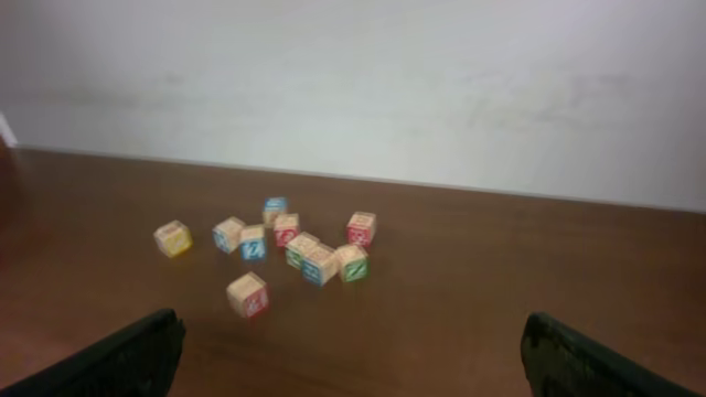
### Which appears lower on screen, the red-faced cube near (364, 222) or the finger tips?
the finger tips

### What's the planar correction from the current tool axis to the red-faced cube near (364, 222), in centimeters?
1.7 centimeters right; 16.3 centimeters down

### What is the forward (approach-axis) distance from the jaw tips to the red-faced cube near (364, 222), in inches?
~14.1 inches

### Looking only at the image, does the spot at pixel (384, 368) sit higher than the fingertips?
no

